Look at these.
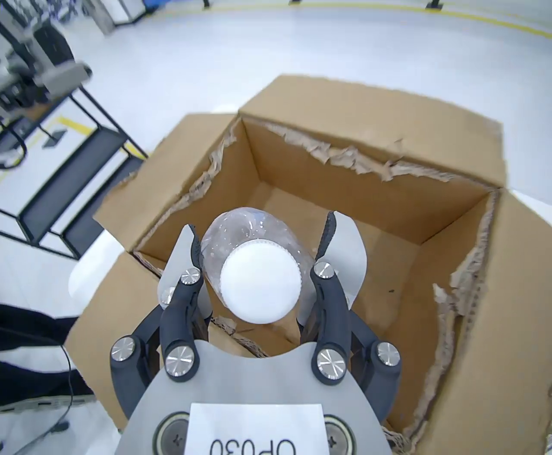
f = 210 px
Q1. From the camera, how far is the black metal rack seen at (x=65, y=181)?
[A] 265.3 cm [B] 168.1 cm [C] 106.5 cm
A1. [C]

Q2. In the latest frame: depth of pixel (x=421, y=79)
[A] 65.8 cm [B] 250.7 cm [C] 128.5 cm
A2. [C]

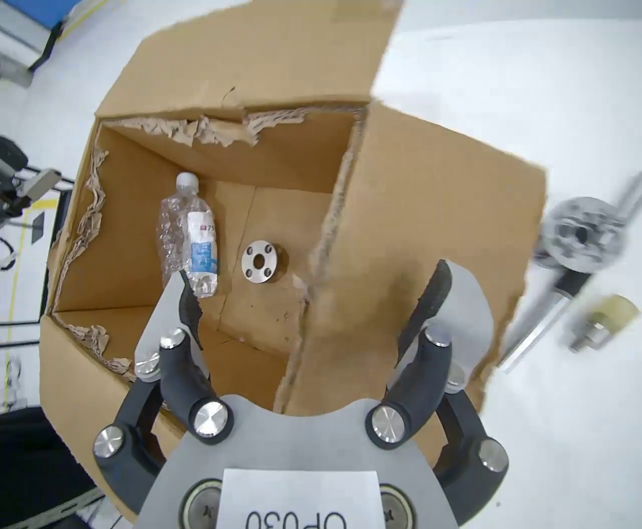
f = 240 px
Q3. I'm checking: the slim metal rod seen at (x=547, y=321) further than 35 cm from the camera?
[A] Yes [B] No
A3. [B]

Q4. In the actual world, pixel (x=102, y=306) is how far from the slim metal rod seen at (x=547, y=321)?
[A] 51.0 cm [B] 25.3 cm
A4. [A]

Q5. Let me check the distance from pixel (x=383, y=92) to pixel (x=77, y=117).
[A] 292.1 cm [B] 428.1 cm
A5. [A]

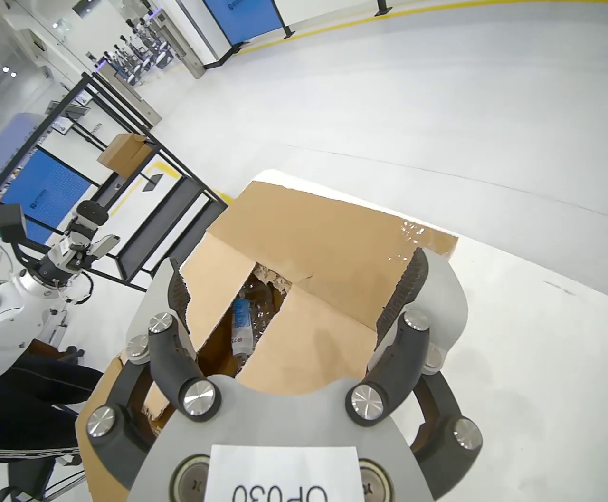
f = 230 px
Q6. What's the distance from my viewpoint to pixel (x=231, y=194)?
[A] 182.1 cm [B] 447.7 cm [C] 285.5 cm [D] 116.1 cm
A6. [A]

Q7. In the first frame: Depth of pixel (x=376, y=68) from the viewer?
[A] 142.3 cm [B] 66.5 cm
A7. [A]

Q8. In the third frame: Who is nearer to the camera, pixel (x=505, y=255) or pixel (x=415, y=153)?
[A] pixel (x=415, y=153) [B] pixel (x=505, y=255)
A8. [B]

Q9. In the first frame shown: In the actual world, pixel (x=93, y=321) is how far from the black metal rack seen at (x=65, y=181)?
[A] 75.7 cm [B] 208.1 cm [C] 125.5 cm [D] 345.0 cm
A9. [C]

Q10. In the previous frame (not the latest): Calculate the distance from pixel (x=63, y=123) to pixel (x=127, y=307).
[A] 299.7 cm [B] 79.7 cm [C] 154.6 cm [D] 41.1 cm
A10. [A]

